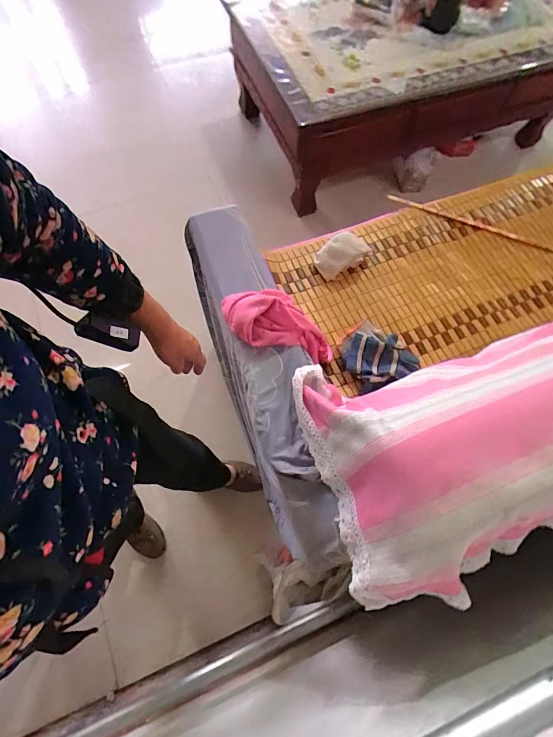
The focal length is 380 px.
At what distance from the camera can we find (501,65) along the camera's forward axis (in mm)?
1413

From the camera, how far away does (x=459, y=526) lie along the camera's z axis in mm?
422

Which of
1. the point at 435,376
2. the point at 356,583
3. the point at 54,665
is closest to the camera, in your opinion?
the point at 356,583

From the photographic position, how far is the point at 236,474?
3.786 feet

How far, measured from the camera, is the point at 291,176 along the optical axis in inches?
59.77

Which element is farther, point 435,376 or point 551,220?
point 551,220

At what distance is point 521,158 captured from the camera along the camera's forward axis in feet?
7.099

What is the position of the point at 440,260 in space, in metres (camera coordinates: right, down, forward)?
(0.459, -0.303, 1.059)

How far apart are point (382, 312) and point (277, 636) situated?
30.25 inches

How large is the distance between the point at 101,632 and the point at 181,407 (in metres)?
0.661

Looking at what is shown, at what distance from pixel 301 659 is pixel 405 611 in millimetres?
232

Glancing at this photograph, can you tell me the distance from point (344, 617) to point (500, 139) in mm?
2200

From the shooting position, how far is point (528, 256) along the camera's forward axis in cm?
106.3

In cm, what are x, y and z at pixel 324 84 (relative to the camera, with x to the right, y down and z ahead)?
(15.0, -89.4, 118.8)

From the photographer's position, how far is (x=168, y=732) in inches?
28.36

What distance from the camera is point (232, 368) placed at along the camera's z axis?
901mm

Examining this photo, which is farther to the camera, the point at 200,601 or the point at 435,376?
the point at 200,601

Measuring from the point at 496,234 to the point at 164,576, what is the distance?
1369 millimetres

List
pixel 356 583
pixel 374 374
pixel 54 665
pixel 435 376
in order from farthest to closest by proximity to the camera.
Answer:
pixel 54 665 → pixel 374 374 → pixel 435 376 → pixel 356 583

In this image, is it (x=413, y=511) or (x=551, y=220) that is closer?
(x=413, y=511)

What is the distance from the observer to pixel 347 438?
0.533m

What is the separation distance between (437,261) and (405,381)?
54.3 cm

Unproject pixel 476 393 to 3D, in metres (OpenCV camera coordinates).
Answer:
(0.271, 0.034, 0.512)
